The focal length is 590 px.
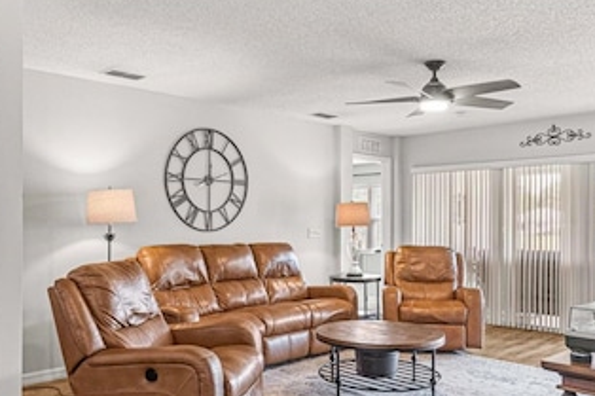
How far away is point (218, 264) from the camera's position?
5.43 meters

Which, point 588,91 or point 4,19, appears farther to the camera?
point 588,91

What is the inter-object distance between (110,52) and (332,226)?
3.87 metres

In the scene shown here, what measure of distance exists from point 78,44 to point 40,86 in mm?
974

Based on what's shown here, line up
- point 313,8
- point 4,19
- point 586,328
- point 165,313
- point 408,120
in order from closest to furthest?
1. point 586,328
2. point 4,19
3. point 313,8
4. point 165,313
5. point 408,120

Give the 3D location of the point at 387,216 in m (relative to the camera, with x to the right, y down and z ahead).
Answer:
(1.24, 0.27, 8.29)

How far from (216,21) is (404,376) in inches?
116

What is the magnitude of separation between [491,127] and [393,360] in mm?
3939

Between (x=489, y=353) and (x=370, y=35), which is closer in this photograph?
(x=370, y=35)

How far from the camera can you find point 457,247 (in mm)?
7624

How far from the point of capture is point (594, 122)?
6.47 metres

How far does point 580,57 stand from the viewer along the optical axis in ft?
14.4

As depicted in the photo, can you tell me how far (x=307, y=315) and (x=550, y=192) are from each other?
3.37m

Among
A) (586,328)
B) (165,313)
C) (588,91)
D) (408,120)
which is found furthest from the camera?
(408,120)

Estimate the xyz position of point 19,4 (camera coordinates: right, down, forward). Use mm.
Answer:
(-1372, -950, 2908)

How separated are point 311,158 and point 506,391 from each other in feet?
11.9

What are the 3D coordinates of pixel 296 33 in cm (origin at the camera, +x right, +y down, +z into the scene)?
(-1, -105, 383)

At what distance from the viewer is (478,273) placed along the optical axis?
7.41 m

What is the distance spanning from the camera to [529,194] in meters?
6.99

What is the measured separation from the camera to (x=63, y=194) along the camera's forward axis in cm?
489

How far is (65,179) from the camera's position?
490cm

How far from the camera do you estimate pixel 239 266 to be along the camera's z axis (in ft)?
18.4

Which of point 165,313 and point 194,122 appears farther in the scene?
point 194,122
